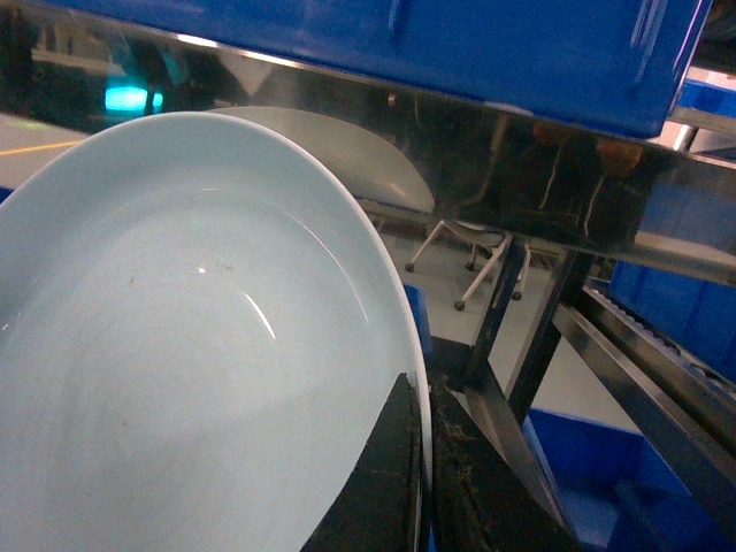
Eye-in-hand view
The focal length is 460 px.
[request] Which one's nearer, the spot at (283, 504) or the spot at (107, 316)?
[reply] The spot at (283, 504).
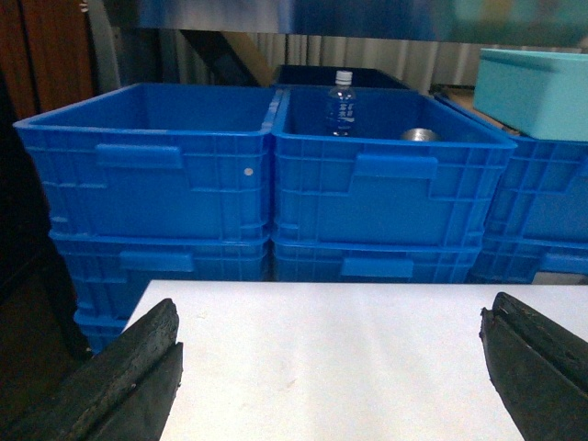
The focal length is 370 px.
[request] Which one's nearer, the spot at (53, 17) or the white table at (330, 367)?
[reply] The white table at (330, 367).
